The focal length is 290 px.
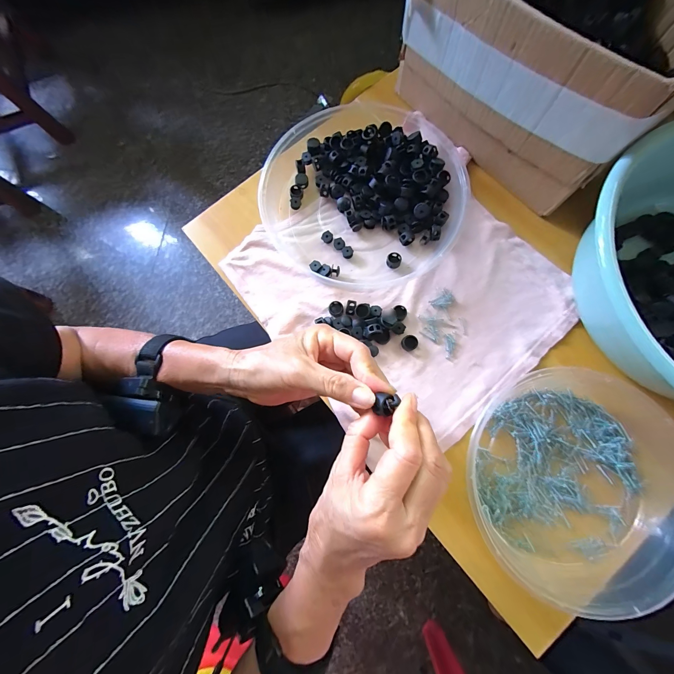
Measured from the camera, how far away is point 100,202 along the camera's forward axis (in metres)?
0.98

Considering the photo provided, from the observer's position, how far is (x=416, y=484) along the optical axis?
0.17m

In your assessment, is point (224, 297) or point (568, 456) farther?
point (224, 297)

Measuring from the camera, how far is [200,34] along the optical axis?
1028 millimetres

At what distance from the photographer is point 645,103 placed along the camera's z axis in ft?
0.72

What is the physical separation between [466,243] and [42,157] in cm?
147.9

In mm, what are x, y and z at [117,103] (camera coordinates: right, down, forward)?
(-785, -832, 1028)

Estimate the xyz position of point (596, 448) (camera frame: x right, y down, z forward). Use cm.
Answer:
(26.4, 11.3, 29.3)

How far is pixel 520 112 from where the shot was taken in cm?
28.2

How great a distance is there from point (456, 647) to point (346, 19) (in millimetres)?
2000

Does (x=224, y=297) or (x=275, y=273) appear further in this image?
(x=224, y=297)

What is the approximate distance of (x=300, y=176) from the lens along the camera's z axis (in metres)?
0.36

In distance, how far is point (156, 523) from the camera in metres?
0.22

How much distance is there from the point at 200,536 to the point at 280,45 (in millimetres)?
1598

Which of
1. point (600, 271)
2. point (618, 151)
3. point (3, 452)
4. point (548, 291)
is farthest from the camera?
point (548, 291)

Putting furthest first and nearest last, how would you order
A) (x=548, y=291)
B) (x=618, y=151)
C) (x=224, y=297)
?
(x=224, y=297) → (x=548, y=291) → (x=618, y=151)

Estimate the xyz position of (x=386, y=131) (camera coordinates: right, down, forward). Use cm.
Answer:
(6.1, -25.5, 35.6)

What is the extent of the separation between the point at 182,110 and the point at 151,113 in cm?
10.5

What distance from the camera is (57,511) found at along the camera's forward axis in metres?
0.16

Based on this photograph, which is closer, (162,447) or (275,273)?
(162,447)

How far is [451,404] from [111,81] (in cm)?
150.5

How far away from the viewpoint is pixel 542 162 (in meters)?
0.30

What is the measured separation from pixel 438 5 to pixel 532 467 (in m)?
0.46
